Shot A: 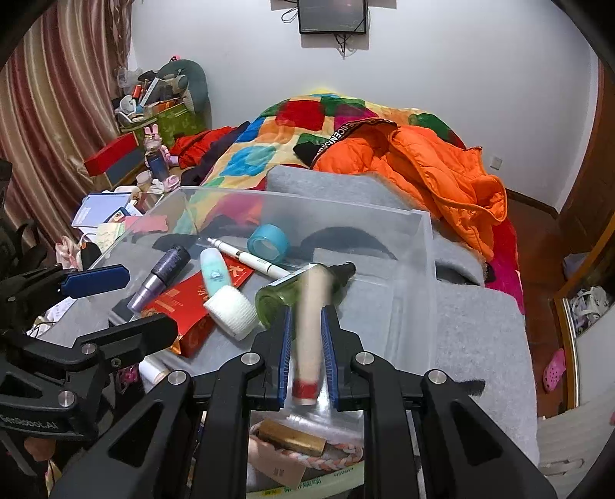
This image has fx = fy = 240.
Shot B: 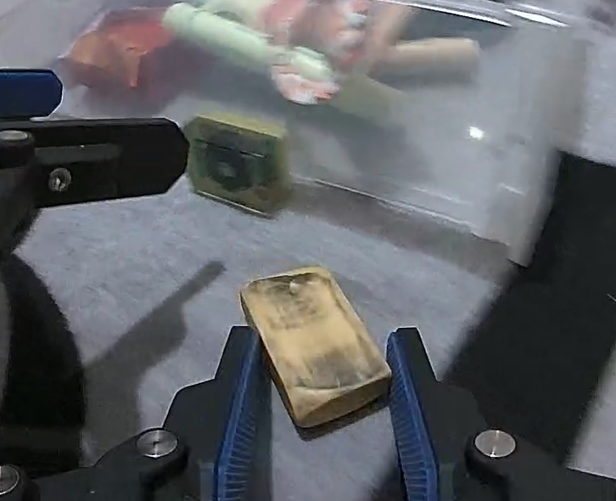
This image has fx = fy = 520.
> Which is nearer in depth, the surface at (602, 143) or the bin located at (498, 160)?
bin located at (498, 160)
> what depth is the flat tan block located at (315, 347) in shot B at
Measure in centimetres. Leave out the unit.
12.3
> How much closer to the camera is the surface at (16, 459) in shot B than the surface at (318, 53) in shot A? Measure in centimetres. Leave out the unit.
98.2
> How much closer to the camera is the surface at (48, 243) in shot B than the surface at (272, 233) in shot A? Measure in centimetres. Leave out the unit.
5.3
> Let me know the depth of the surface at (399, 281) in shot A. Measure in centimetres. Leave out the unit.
20.1
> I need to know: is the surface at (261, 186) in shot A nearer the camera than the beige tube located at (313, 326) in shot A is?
no
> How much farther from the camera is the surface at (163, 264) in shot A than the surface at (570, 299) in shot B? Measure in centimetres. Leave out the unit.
8.5
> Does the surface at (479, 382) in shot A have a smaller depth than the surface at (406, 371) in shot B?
no
